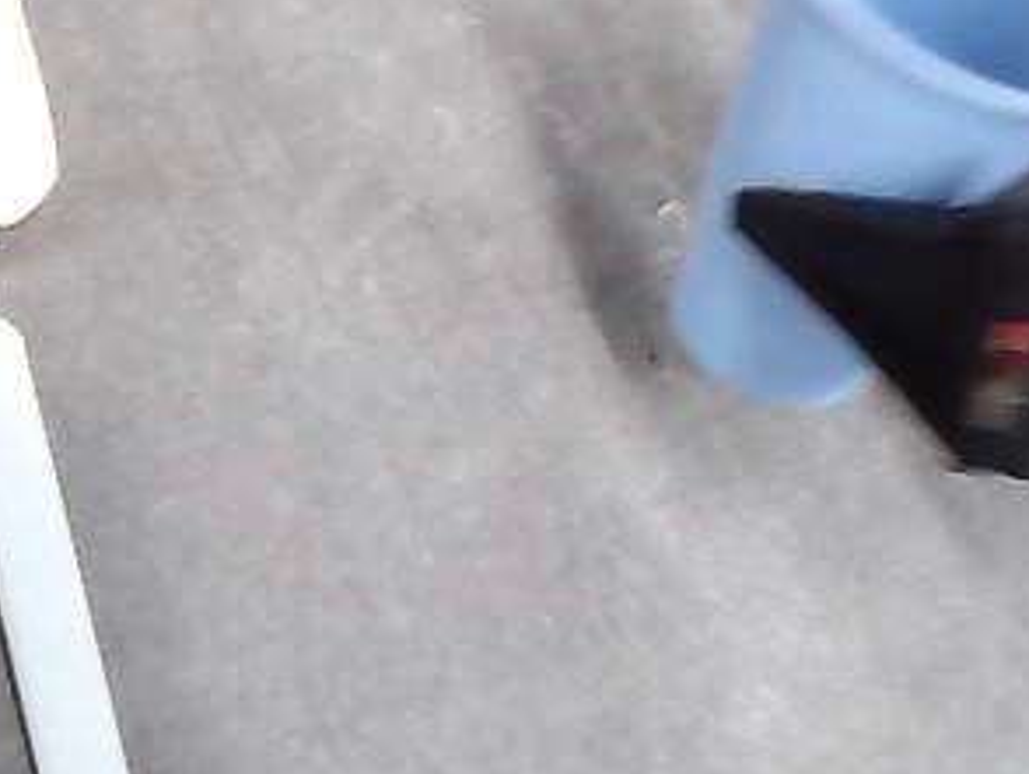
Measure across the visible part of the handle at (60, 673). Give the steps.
Actual size ≈ 1.8 cm
Edges: (17, 685), (98, 664)
Apparent size = √((98 − 17)² + (685 − 664)²) = 84 px
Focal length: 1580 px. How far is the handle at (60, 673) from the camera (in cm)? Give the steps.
Depth = focal length × actual size ÷ apparent size = 1580 × 1.8 ÷ 84 = 33.9 cm
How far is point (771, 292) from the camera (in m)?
0.39
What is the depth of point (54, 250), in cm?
41.7
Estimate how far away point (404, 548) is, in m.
0.41
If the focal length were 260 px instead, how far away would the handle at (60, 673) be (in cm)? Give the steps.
Depth = focal length × actual size ÷ apparent size = 260 × 1.8 ÷ 84 = 5.6 cm
